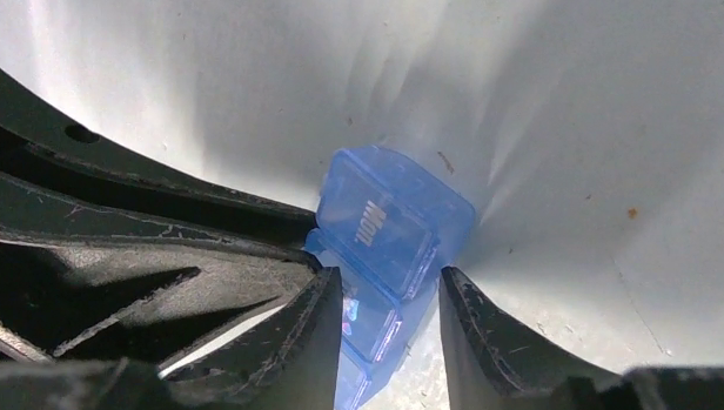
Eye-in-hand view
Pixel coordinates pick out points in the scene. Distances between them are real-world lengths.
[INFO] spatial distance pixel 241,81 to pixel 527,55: 10.9 centimetres
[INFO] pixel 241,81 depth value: 19.0 centimetres
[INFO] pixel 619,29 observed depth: 10.6 centimetres
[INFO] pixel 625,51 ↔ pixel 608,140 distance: 2.0 centimetres
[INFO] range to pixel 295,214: 16.1 centimetres
